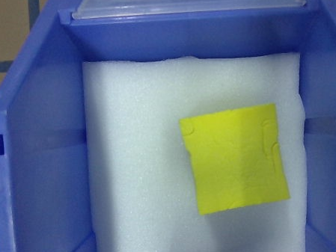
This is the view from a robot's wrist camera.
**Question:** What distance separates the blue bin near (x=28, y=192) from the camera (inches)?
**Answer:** 7.6 in

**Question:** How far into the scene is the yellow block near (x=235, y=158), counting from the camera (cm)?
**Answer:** 21.1 cm

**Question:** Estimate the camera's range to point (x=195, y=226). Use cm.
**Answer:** 27.3 cm

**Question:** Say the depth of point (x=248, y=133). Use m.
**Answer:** 0.211 m

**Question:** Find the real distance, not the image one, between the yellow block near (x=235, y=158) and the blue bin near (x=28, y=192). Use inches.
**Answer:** 4.7 in

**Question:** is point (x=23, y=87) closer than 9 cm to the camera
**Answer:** no

